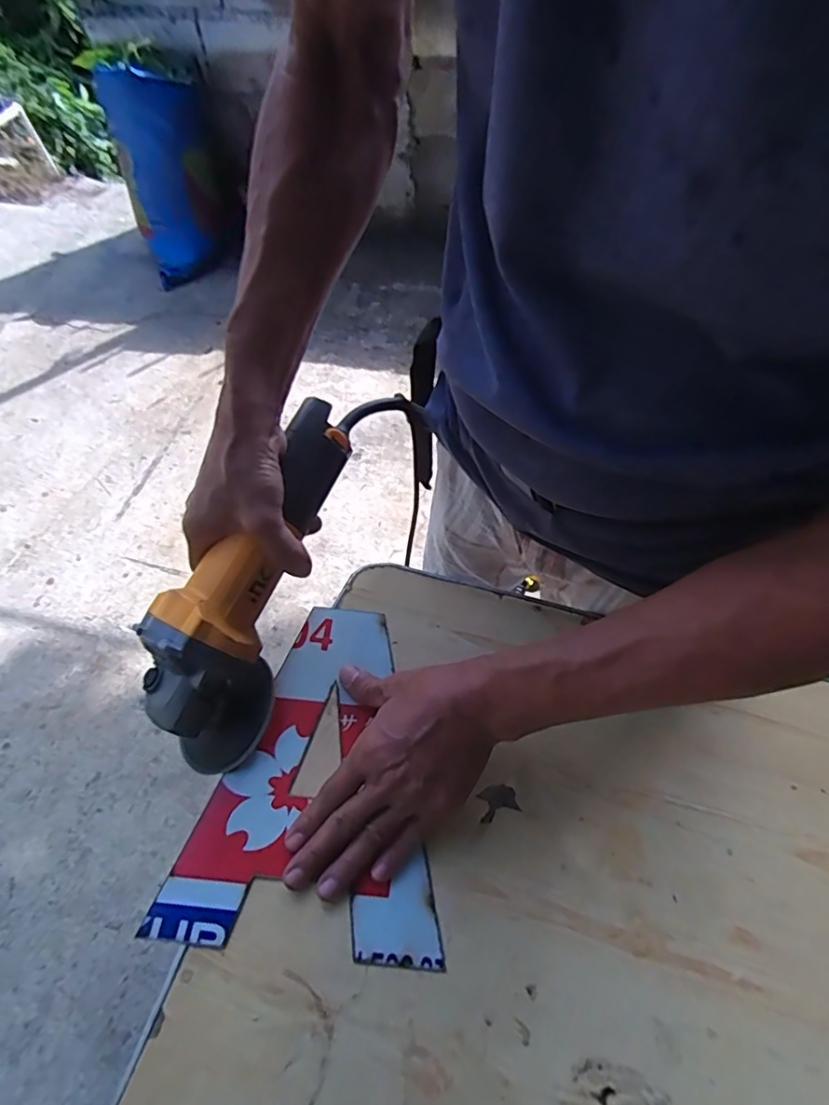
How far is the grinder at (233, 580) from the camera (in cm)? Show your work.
Opposite edges: (306, 398), (193, 770)
Actual size: about 29.0 cm
Size in the image = sqrt((306 - 193)^2 + (770 - 398)^2) = 389 px
Focal length: about 550 px
Depth = focal length * actual size / size in the image = 550 * 29.0 / 389 = 41.0 cm
